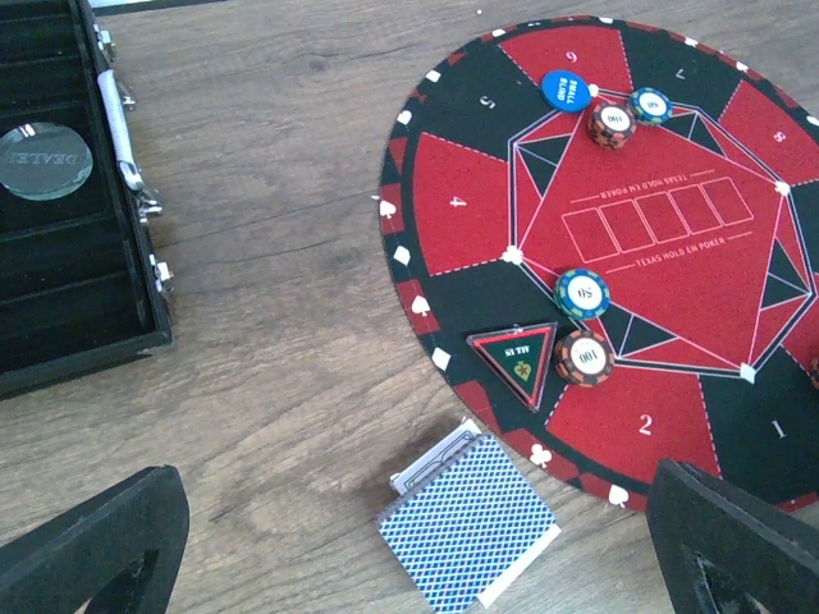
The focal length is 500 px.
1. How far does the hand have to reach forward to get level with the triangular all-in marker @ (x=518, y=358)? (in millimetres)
Roughly 241 millimetres ahead of the tips.
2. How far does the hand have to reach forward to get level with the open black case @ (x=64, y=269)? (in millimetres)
Roughly 240 millimetres ahead of the tips.
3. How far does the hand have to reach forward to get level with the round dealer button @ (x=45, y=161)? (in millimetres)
Roughly 291 millimetres ahead of the tips.
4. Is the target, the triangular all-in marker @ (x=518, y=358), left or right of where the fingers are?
The answer is right.
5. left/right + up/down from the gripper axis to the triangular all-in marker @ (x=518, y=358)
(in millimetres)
Move the gripper 74 millimetres to the right and 111 millimetres down.
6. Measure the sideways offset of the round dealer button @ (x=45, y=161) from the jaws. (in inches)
Close to 10.3 inches to the left.
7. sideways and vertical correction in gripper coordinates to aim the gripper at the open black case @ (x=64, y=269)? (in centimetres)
The alignment correction needed for the open black case @ (x=64, y=269) in the tool frame is 23.4 centimetres to the left and 4.2 centimetres down.
